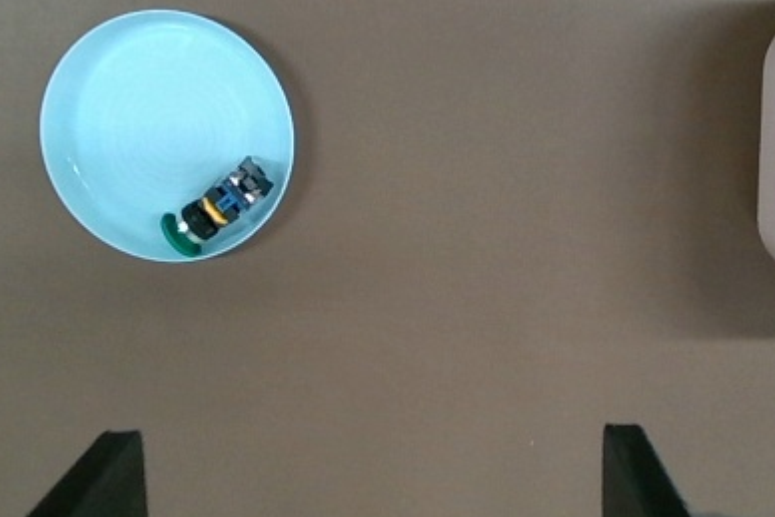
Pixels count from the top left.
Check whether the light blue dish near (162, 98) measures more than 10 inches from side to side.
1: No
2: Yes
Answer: 1
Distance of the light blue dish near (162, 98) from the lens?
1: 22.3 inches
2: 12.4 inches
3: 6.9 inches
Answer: 1
